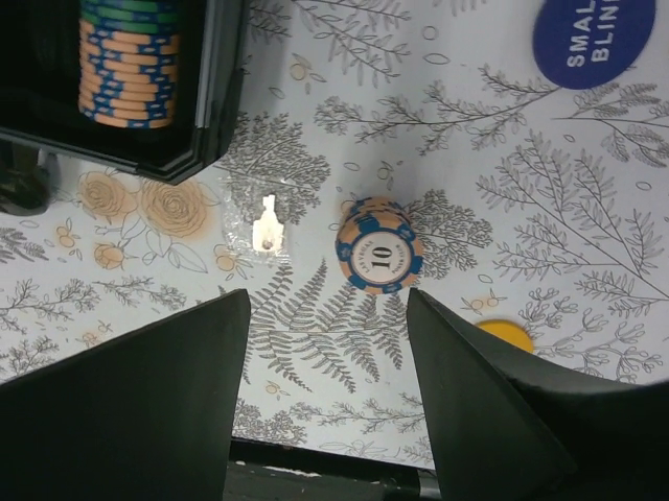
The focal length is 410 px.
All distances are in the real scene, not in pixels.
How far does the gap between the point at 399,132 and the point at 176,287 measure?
16.2cm

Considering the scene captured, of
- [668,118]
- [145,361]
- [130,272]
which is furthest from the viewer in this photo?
[130,272]

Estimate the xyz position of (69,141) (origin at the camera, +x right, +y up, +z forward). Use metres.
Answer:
(-0.107, 0.045, 0.165)

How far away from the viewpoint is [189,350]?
9.1 cm

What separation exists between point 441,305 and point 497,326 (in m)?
0.14

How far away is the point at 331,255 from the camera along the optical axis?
0.23 meters

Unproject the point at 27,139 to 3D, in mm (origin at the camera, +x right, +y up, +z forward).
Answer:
(-124, 46, 165)

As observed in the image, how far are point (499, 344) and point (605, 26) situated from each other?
0.535ft

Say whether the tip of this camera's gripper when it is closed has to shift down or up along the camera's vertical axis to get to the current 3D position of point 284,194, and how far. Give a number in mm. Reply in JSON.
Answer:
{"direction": "up", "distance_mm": 48}

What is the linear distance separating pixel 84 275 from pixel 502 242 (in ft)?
0.82

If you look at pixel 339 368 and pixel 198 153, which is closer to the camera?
pixel 198 153

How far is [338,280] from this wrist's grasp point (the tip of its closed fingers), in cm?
9.2

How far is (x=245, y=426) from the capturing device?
0.990 feet

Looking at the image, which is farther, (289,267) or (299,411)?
(299,411)

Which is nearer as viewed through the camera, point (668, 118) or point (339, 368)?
point (668, 118)

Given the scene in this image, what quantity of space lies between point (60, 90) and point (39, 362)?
0.21m

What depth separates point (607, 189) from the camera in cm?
20.6

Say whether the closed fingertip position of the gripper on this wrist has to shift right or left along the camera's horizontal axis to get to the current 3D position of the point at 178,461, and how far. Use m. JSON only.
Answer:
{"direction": "left", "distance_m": 0.029}

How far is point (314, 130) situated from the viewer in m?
0.20

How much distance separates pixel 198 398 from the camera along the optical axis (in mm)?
92

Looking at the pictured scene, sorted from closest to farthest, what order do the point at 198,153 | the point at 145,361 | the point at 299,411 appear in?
the point at 145,361 → the point at 198,153 → the point at 299,411

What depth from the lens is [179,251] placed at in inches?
9.50

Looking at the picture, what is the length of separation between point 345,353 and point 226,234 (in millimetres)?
107

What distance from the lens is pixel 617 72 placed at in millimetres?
181

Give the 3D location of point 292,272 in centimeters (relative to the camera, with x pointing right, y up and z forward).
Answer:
(-2.4, -1.2, 24.2)

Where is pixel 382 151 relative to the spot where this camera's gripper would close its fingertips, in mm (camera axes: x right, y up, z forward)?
(27, 68, 58)

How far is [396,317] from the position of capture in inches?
9.83
